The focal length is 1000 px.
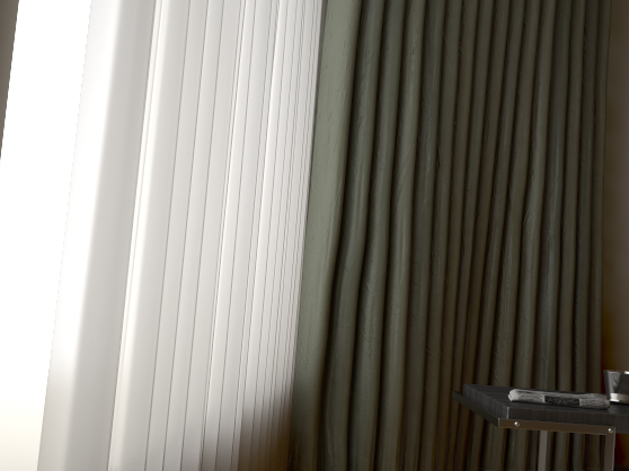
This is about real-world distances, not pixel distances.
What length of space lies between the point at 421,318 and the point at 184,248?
6.71ft

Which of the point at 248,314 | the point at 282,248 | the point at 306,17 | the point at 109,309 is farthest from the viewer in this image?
the point at 306,17

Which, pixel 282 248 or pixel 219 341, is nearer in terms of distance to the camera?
pixel 219 341

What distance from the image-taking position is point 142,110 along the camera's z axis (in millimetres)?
1152

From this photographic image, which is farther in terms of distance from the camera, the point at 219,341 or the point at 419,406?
the point at 419,406

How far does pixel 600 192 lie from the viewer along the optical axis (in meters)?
4.08

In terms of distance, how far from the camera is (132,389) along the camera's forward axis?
1.28 metres

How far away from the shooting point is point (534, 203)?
152 inches

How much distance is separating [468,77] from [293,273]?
3.78 ft

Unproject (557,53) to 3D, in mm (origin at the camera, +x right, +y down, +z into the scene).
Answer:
(977, -732, 3940)

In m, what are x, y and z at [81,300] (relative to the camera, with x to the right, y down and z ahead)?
(-0.25, 0.07, 1.10)

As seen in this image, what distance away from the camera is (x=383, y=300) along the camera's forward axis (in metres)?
3.27

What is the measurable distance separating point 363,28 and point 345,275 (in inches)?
32.0

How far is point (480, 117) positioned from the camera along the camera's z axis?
361 centimetres

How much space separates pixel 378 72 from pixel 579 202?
1226 mm

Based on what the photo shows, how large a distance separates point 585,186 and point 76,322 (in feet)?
10.6

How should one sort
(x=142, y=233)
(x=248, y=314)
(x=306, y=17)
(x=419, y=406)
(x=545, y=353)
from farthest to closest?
(x=545, y=353) > (x=419, y=406) > (x=306, y=17) > (x=248, y=314) > (x=142, y=233)

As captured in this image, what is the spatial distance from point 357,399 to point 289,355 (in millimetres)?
411

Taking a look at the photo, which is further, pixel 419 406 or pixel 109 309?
pixel 419 406

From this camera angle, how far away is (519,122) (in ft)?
12.5

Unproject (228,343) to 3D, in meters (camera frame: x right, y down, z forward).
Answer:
(-0.17, 0.21, 1.97)

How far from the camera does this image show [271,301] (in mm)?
2421

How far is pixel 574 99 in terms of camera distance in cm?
399
